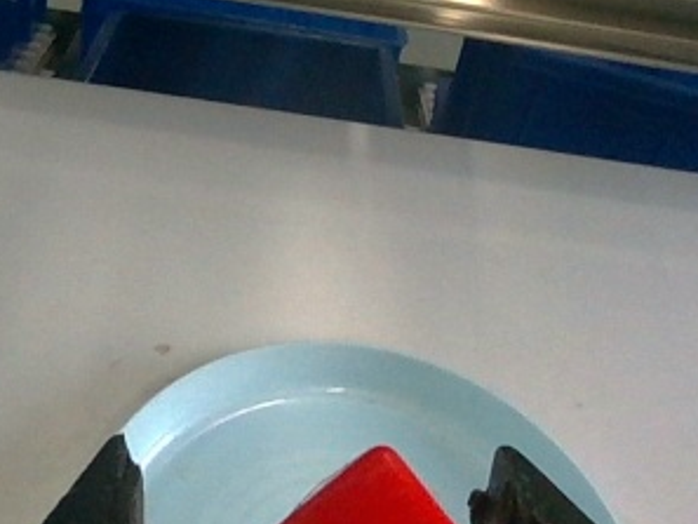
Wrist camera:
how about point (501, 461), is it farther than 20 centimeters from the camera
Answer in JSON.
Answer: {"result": false}
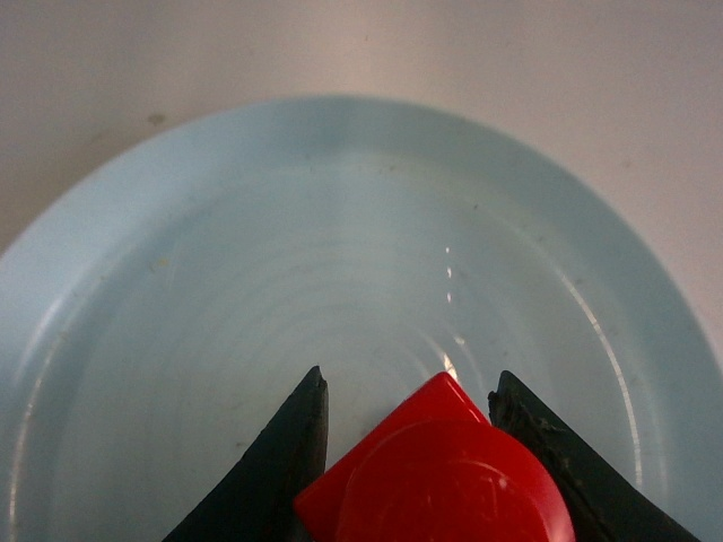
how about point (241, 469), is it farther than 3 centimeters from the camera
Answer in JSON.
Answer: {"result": true}
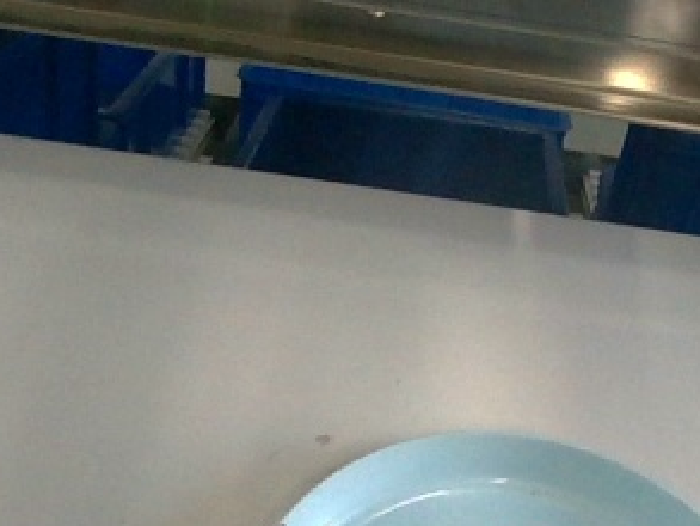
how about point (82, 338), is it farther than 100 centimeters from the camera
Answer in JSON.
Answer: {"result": false}
